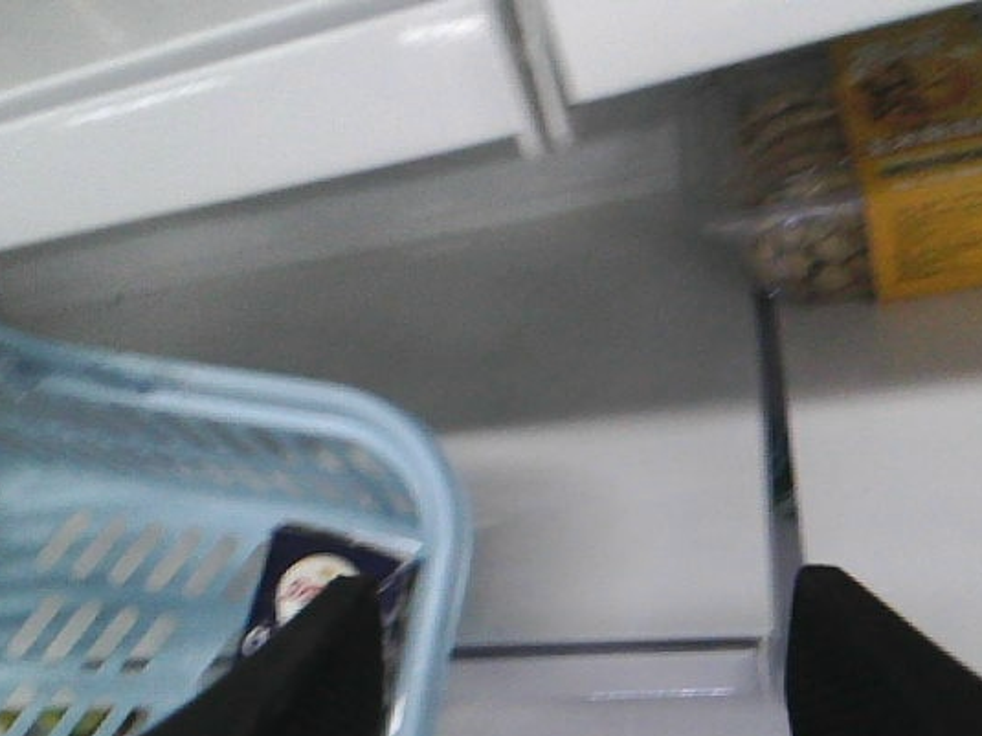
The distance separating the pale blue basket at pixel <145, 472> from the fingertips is 33.5 cm.
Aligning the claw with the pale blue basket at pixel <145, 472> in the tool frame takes 18.7 cm to the left and 9.5 cm down.
